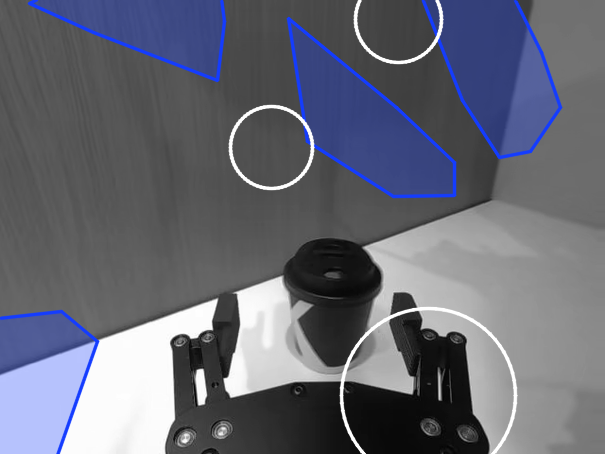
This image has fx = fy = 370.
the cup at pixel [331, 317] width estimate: 7.6 centimeters
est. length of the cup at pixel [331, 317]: 11.5 centimeters
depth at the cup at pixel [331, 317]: 30.5 centimeters
